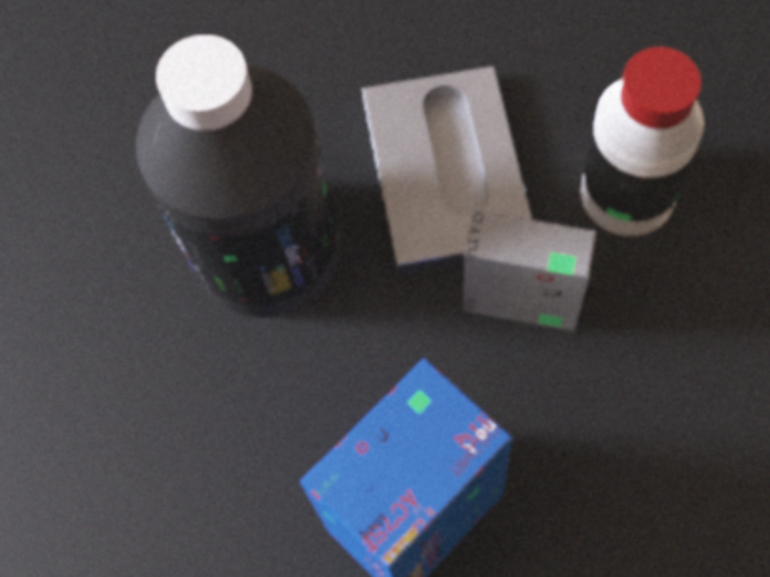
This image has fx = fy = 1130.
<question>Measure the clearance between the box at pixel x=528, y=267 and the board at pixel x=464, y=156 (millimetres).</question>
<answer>5</answer>
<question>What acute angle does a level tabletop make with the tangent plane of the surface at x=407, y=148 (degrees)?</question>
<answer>0</answer>
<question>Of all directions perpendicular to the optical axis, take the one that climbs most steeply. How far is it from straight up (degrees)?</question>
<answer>67</answer>
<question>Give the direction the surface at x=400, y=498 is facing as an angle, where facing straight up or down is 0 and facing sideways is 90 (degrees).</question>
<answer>0</answer>
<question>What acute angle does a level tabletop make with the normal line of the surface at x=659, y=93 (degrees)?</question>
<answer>90</answer>
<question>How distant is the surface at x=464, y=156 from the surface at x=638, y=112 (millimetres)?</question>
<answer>116</answer>
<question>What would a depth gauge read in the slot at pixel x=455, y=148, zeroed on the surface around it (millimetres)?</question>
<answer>9</answer>
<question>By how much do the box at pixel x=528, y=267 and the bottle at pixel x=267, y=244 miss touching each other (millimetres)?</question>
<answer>61</answer>
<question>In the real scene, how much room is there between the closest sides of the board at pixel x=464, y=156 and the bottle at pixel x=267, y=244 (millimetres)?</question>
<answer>23</answer>
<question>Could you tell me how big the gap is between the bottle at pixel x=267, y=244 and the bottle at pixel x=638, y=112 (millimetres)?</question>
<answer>114</answer>
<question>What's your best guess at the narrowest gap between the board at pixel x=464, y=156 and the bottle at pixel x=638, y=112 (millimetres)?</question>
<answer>27</answer>
